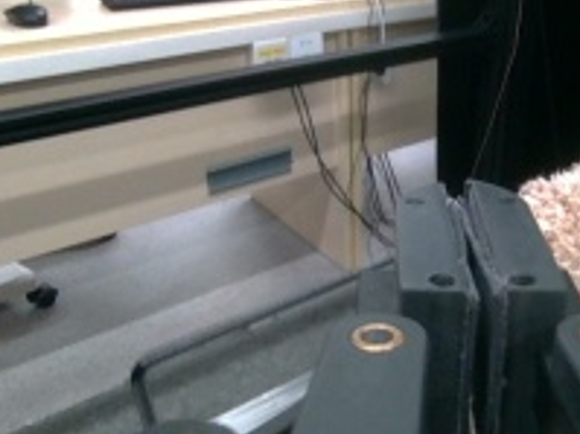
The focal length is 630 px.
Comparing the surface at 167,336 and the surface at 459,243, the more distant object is the surface at 167,336.
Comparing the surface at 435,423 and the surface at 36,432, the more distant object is the surface at 36,432.
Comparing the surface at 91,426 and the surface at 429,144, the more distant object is the surface at 429,144.
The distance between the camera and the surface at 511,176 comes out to 1.4 m.
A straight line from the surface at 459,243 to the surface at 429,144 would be 1.8 m long.
